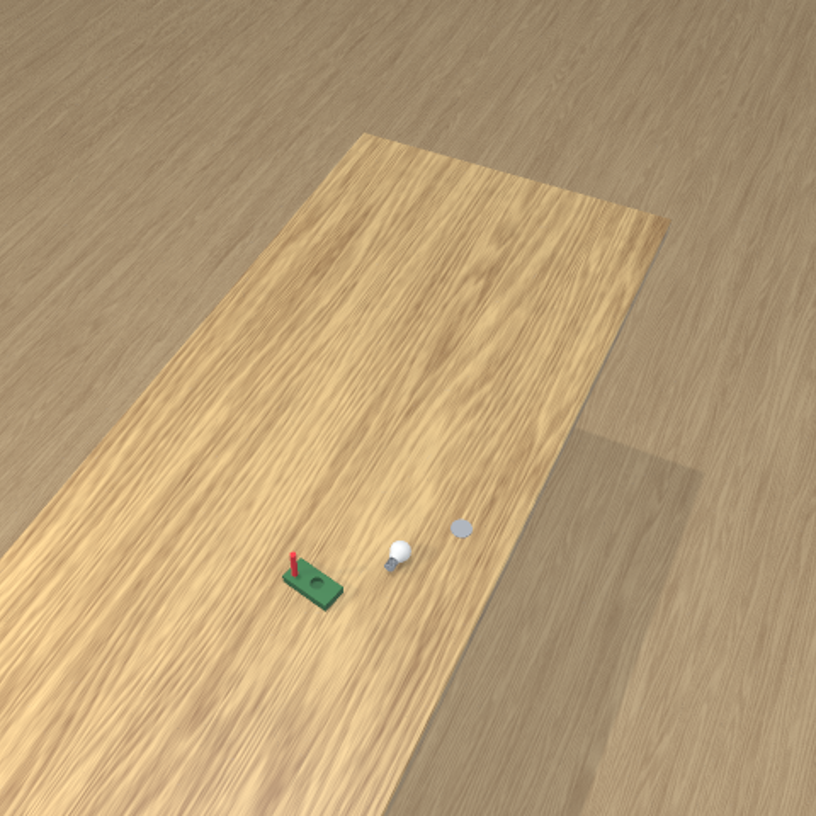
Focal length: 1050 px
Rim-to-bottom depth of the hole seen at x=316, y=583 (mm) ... 8
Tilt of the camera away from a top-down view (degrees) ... 41
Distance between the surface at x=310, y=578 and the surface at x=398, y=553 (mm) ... 102
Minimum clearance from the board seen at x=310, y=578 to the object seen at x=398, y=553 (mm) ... 52
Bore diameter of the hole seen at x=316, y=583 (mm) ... 16
